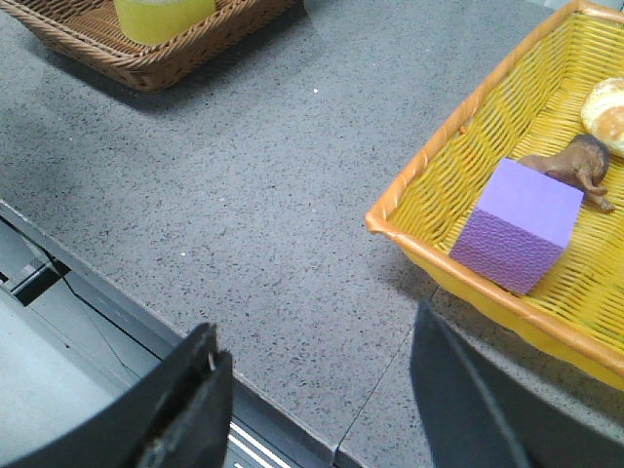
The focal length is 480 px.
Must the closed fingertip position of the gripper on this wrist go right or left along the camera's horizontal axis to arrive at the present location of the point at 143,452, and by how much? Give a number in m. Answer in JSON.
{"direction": "left", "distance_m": 0.025}

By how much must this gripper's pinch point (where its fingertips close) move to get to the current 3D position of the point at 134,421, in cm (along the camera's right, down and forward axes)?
(-2.9, -0.2, -4.4)

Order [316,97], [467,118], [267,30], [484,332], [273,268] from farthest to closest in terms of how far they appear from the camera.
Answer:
1. [267,30]
2. [316,97]
3. [467,118]
4. [273,268]
5. [484,332]

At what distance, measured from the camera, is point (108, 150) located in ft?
1.477

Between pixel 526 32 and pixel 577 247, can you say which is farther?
pixel 526 32

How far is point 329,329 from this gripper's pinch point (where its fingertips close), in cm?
22.9

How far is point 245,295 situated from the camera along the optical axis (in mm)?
356

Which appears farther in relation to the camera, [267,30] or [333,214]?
[267,30]

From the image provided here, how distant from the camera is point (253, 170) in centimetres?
43.9

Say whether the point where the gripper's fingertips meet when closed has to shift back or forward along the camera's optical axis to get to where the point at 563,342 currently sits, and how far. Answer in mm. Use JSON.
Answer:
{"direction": "forward", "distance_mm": 150}

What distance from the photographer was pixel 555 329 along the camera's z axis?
268mm

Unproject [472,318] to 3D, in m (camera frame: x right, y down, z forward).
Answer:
(0.118, 0.069, 0.348)

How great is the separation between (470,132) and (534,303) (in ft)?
0.488

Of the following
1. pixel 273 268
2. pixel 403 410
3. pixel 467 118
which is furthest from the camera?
pixel 467 118

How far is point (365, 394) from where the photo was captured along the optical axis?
1.026 ft

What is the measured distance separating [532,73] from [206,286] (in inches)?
14.25

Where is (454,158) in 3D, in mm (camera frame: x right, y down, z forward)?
(117, -51, 385)

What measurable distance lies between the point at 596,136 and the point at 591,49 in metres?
0.117

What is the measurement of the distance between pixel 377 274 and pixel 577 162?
0.194 m

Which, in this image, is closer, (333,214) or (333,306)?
(333,306)

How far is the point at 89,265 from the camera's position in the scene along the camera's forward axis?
1.211 feet

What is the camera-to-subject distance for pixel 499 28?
0.608 m

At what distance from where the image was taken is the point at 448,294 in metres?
0.360

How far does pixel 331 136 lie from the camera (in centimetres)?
47.1

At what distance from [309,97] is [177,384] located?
0.456m

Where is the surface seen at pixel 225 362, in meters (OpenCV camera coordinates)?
(-0.019, 0.032, 0.111)

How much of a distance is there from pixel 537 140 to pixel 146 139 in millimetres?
371
